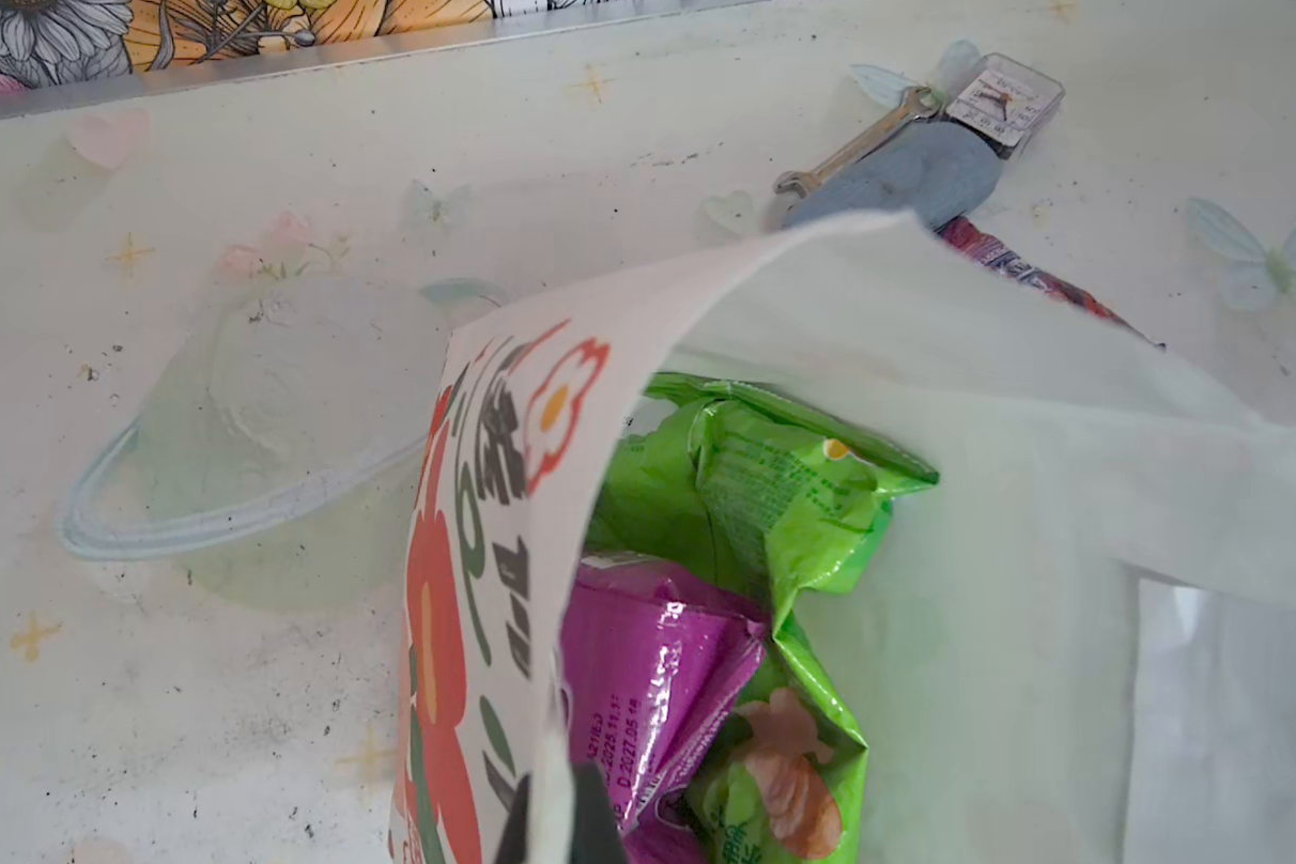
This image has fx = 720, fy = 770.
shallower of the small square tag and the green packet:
The green packet.
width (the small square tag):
5.5 cm.
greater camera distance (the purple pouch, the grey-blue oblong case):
The grey-blue oblong case.
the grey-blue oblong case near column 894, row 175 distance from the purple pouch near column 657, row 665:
38.2 cm.
